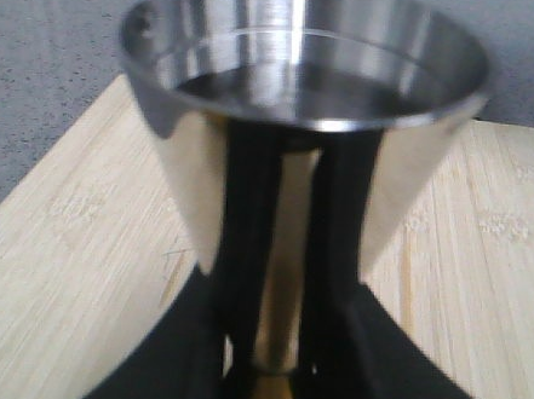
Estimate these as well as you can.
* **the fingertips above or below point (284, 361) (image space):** above
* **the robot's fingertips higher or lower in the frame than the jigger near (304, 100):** lower
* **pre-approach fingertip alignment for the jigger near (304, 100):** right by 0.005 m / up by 0.043 m
